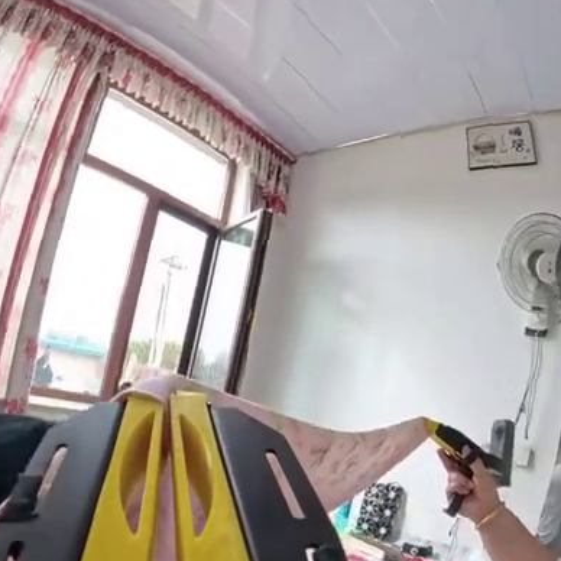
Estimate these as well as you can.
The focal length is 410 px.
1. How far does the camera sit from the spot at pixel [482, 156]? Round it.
278cm
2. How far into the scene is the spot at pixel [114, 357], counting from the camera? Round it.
265cm
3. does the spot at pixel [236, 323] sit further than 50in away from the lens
yes
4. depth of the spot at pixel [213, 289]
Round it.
331cm
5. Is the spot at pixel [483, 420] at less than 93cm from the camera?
no
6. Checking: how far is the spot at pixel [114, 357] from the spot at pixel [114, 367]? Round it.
7cm
